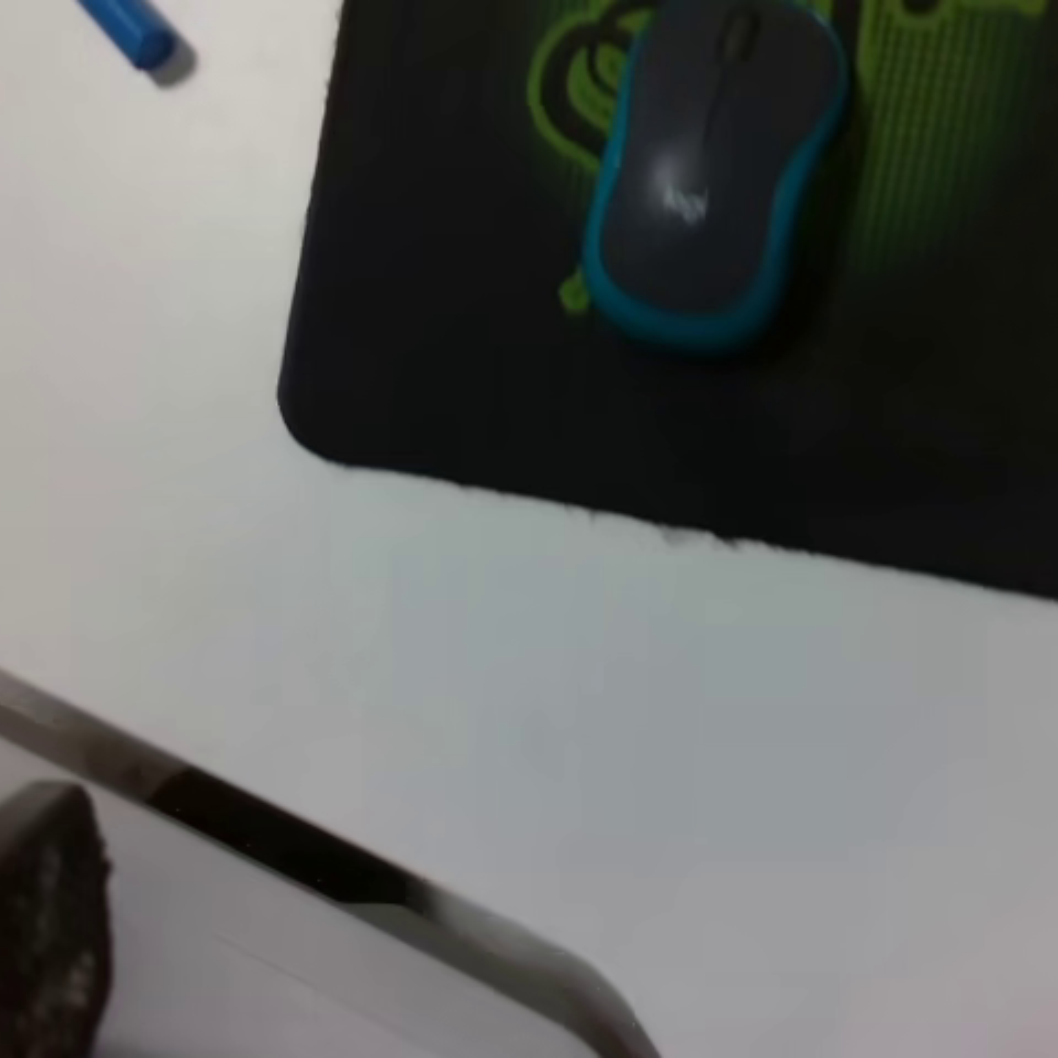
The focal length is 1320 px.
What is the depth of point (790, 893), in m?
0.373
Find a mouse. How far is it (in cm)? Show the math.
Location: (715, 170)
Opposite edges: (606, 143), (805, 193)
Apparent span = √((805 - 606)² + (193 - 143)²) = 205 px
Actual span ≈ 5.3 cm
Distance from the camera = focal length · actual span / apparent span = 1320 · 5.3 / 205 = 34.1 cm
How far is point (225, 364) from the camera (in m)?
0.402
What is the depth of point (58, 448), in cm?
41.1
